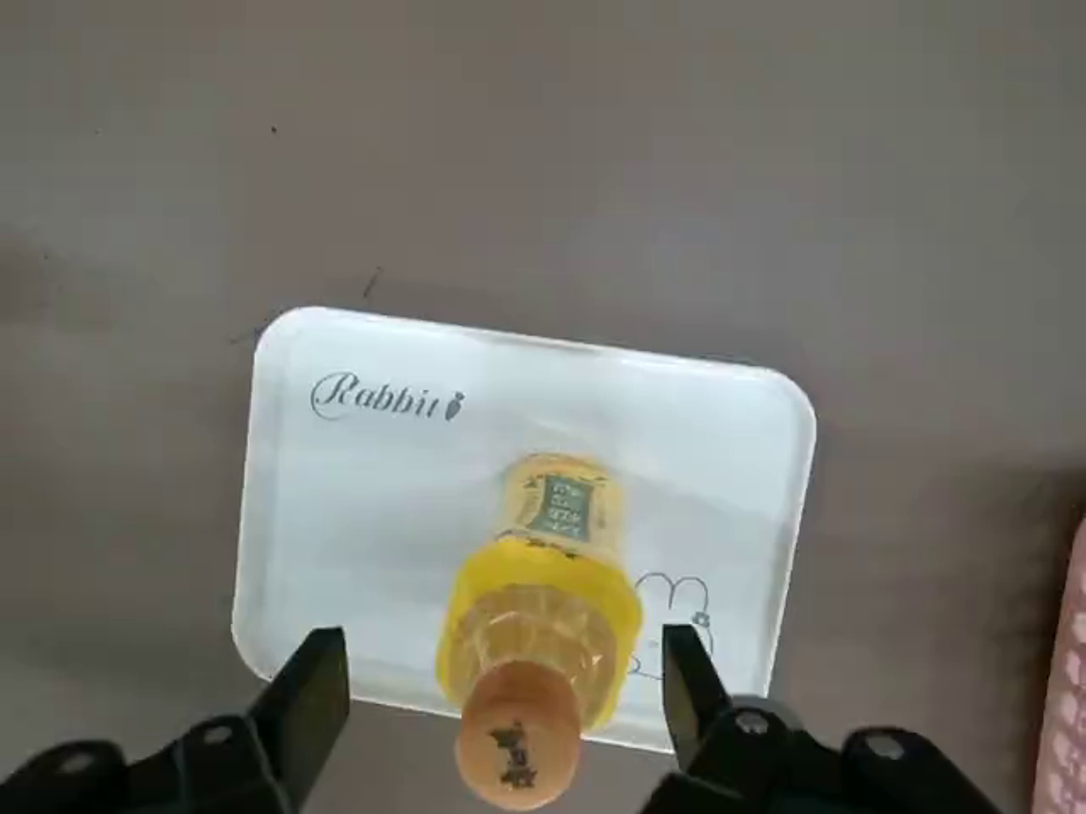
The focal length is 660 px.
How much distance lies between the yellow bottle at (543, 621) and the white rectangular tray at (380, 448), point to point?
21.2 cm

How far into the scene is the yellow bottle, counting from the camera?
18.5 cm

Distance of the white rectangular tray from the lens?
37.2 cm

